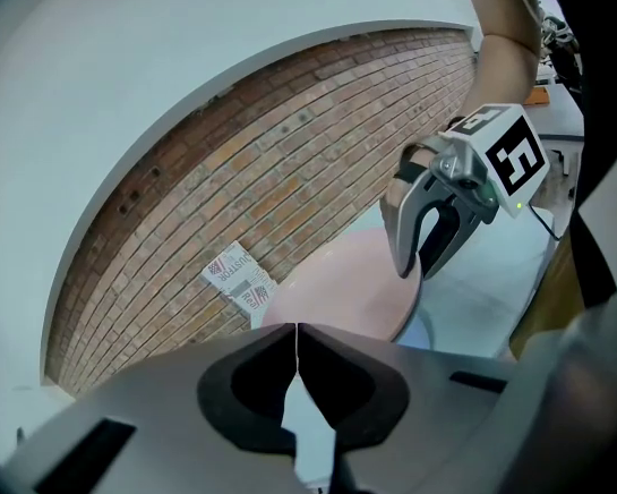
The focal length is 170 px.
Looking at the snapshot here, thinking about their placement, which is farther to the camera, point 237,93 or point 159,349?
point 159,349

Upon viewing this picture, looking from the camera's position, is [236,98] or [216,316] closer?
[236,98]

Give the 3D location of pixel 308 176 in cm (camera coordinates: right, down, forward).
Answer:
(0.2, -28.3, 64.8)

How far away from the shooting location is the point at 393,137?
72.0cm

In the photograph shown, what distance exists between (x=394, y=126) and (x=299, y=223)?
0.702 meters

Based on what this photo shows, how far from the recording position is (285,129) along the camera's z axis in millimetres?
564

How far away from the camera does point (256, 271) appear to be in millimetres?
649

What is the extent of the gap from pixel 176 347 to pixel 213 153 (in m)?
0.969

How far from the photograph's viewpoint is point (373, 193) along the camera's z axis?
0.772m

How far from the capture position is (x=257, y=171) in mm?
581

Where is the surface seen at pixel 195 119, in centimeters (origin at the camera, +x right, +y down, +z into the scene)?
(-40.3, -45.7, 44.4)

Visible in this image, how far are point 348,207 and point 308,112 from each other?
17.25 inches

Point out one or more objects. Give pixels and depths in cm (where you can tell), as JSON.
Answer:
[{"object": "printed paper", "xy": [237, 275], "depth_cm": 62.6}, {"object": "pink plate", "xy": [341, 292]}]

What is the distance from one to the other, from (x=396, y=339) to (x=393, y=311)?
3.6 centimetres

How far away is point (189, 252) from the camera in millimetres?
587

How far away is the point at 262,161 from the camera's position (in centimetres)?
57.5

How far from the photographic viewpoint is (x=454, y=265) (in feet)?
1.106

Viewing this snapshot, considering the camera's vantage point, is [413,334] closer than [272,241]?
Yes
